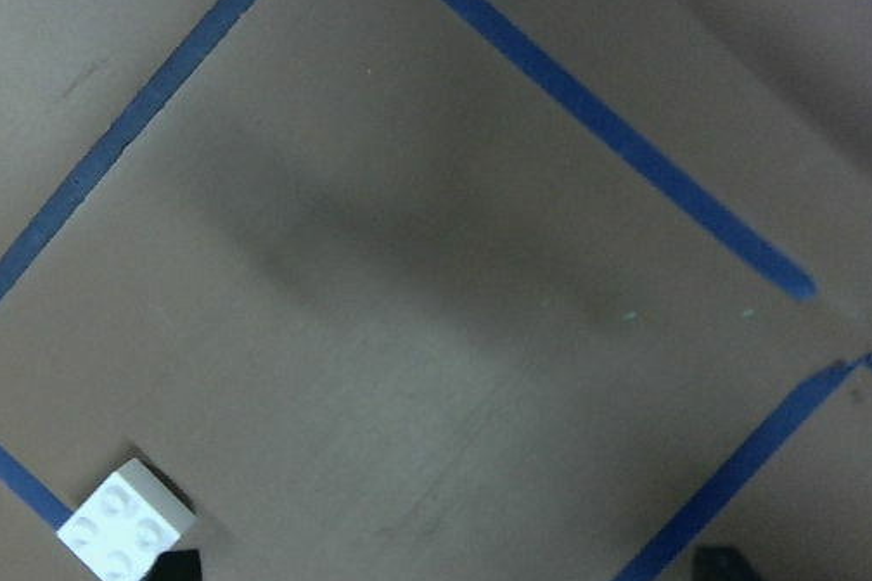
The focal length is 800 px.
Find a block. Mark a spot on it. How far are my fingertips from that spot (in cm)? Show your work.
Where the fingertips would meet: pixel (450, 559), depth ≈ 16.0 cm
Block: pixel (132, 519), depth ≈ 25.4 cm
Ahead = object depth − fingertip depth = 25.4 − 16.0 = 9.4 cm
Right of the fingertips ≈ -9.4 cm
Down from the fingertips ≈ 2.1 cm
Total distance = √(ahead² + right² + down²) = √(9.4² + (-9.4)² + 2.1²) = 13.5 cm
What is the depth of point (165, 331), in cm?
24.9
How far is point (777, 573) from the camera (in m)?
0.237
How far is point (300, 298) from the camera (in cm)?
24.4
